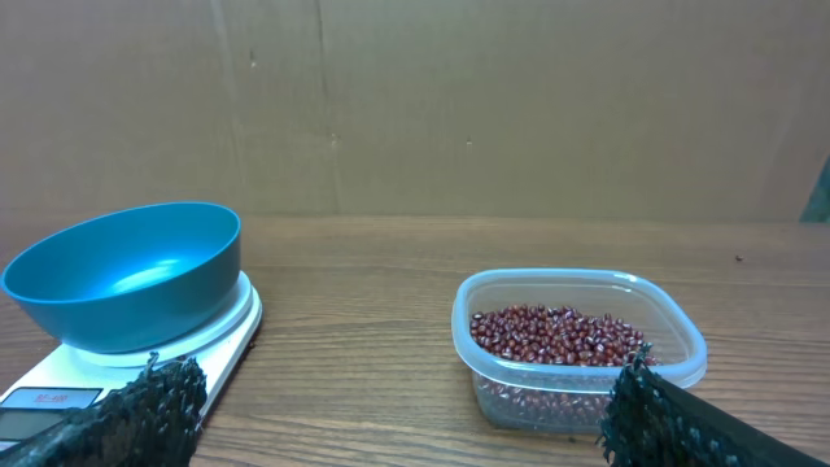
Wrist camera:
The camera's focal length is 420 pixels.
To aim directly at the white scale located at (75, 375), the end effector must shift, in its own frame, down.
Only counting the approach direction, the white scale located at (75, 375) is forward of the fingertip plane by 172 mm.
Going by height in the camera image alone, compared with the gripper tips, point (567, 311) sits higher.
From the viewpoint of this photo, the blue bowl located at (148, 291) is 287 mm away.
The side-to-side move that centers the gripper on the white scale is 259 mm left.
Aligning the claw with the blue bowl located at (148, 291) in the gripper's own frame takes 182 mm left and 85 mm down.
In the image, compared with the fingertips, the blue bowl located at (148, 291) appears higher.
